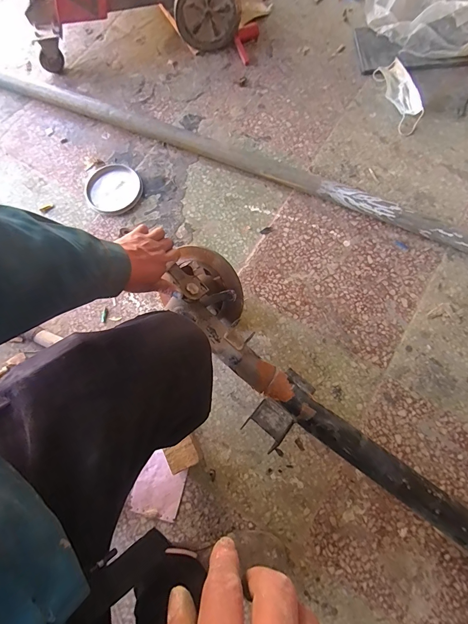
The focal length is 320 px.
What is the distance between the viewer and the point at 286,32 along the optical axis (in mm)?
1012

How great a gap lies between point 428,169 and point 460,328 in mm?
432

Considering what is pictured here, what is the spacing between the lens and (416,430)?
68.1 centimetres

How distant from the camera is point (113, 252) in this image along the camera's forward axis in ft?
1.659

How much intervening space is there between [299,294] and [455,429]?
0.434 metres

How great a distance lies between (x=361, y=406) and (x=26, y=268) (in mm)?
661

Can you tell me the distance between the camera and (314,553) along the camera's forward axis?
0.625m

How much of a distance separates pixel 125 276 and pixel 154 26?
0.995 metres

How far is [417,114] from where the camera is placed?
0.896m

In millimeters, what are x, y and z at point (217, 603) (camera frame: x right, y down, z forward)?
(-9, 167, 185)

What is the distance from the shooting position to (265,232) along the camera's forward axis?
82.1cm

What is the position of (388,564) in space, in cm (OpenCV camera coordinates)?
(29.5, 48.1, 61.7)

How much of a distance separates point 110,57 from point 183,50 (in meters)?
0.228

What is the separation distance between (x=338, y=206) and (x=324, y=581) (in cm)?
81.7

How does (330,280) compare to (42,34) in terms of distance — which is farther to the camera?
(42,34)

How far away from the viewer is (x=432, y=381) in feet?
2.323

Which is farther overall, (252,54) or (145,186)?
(252,54)

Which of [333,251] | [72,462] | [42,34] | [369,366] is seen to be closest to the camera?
[72,462]

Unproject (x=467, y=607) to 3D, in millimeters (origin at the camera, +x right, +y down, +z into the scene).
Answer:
(432, 547, 598)

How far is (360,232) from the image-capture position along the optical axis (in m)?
0.814

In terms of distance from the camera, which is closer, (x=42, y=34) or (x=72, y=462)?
(x=72, y=462)

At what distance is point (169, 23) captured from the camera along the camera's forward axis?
3.412 ft

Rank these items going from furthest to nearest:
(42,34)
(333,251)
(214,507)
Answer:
(42,34)
(333,251)
(214,507)
